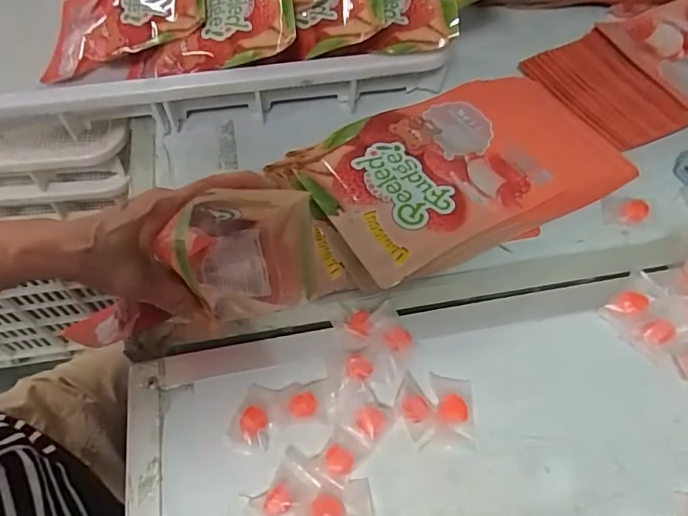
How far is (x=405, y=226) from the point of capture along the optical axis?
1.438 feet

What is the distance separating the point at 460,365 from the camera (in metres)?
0.414

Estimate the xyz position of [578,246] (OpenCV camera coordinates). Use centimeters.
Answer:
(21.6, -1.1, 47.9)

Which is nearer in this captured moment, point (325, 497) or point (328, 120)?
point (325, 497)

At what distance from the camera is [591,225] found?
19.35 inches

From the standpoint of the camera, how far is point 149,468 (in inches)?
14.21

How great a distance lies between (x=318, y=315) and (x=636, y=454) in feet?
0.845

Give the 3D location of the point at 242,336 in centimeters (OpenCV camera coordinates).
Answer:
(-8.7, 6.7, 42.1)

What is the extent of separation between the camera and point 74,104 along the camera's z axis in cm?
48.5

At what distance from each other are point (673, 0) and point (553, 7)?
0.132 metres

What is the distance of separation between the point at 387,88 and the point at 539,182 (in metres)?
0.201

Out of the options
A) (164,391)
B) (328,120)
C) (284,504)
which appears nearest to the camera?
(284,504)

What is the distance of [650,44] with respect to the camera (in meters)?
0.600

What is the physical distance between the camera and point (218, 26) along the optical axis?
50.2 centimetres

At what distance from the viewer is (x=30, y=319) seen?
0.960m

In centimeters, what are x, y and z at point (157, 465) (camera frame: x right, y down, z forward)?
(-13.8, 15.4, 36.3)

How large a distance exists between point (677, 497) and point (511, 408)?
0.390ft

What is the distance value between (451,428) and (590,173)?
0.927 ft

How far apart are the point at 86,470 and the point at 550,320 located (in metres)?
0.433

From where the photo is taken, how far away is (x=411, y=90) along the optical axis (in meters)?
0.579

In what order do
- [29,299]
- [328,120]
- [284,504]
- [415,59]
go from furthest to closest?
[29,299]
[328,120]
[415,59]
[284,504]

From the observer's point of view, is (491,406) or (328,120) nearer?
(491,406)
